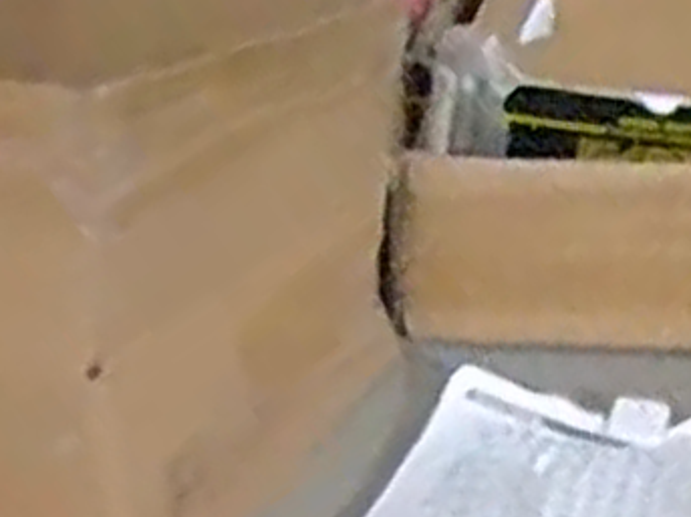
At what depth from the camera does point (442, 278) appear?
952 mm

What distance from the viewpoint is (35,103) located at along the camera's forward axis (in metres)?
0.631

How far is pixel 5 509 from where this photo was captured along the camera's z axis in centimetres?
69.6

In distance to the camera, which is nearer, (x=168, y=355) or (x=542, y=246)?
(x=168, y=355)

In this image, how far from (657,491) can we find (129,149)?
0.326 meters

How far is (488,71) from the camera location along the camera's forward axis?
886 mm

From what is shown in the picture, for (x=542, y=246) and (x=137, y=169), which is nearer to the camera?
(x=137, y=169)

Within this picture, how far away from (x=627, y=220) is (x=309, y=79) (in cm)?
23.3

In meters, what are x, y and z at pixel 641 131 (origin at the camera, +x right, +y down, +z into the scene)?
(0.173, -0.074, 0.904)

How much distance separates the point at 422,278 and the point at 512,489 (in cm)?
19.7

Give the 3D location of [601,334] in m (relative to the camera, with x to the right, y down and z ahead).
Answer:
(0.154, 0.046, 0.940)

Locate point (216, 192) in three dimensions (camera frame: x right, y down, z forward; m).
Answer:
(-0.061, -0.031, 0.729)

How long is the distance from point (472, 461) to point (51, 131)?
299 millimetres

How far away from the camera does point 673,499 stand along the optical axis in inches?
30.67

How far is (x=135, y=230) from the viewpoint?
0.668 metres

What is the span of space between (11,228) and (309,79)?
0.199m

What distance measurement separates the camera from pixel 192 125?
0.676 m

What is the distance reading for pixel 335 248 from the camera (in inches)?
34.75

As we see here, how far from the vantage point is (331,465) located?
905 mm

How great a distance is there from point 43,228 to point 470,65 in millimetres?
314
